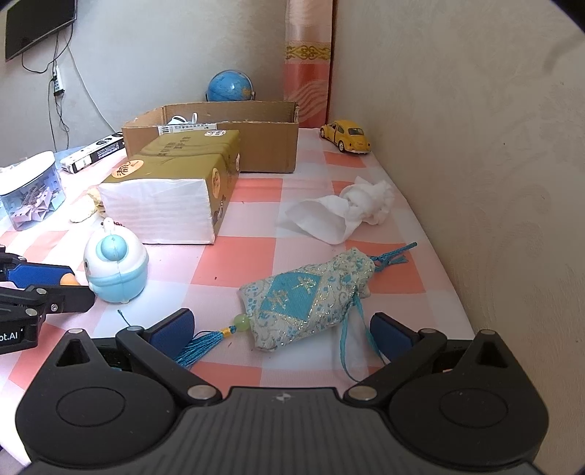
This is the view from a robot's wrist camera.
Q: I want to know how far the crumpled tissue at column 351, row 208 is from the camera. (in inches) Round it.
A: 8
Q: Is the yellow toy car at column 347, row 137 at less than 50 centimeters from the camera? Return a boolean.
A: True
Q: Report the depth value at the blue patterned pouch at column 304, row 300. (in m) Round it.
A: 0.14
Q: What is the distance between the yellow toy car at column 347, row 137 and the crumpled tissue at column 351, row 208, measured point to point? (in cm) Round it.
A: 23
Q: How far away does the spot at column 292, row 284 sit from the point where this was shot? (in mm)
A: 150
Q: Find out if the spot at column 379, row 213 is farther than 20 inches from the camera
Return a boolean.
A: False
